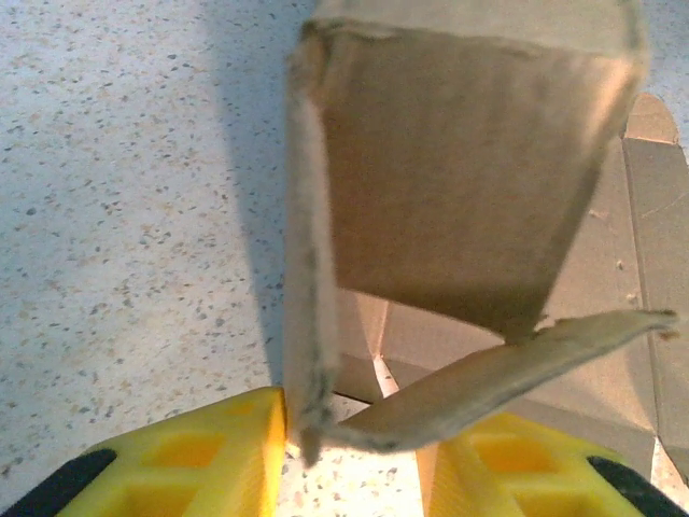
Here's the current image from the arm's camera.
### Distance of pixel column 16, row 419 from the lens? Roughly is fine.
Around 14 cm.

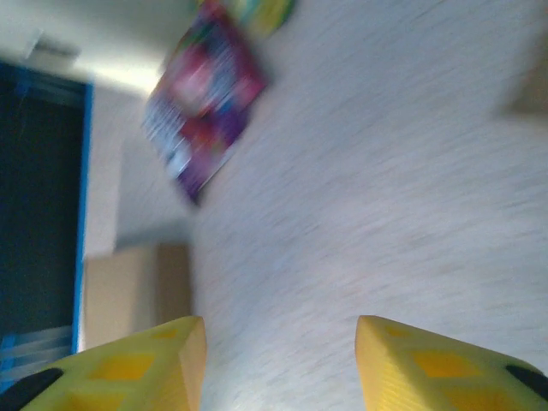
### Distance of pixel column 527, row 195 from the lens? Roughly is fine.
Around 16 cm.

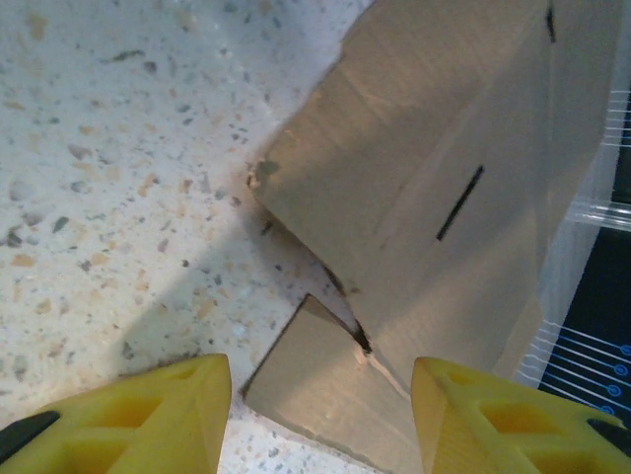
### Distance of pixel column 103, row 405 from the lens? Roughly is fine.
Around 7 cm.

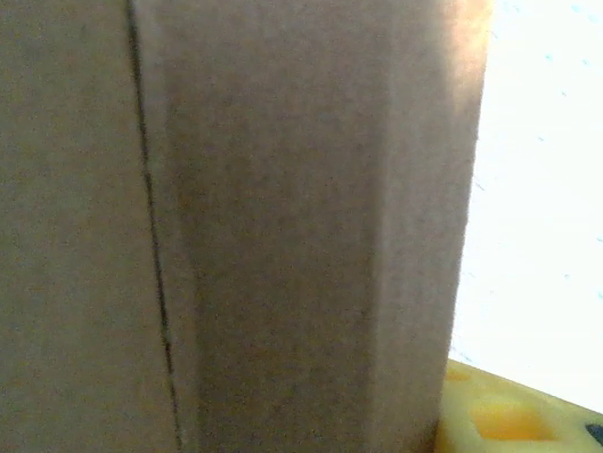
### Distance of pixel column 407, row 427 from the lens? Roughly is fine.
Around 6 cm.

